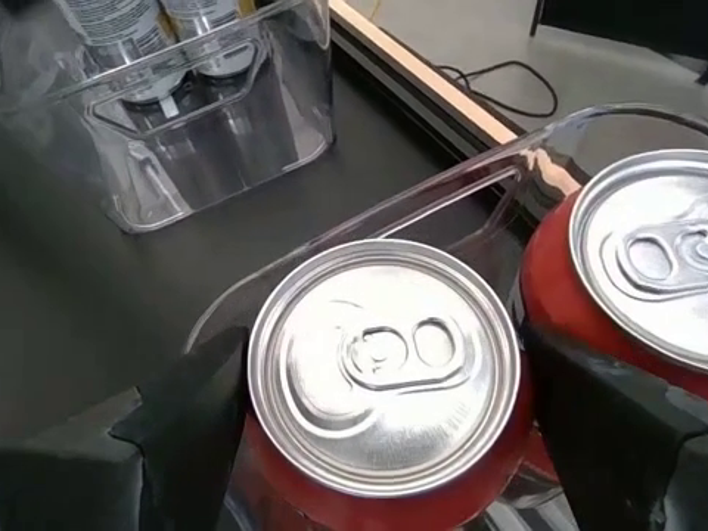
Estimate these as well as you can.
is the point at (674, 342) further away than 49 millimeters from cam
Yep.
Could you tell me how far apart the point at (191, 64) and the point at (62, 219) really are?
Approximately 149 millimeters.
Tell me the distance from the viewpoint to the point at (570, 67).
Approximately 1516 millimeters.
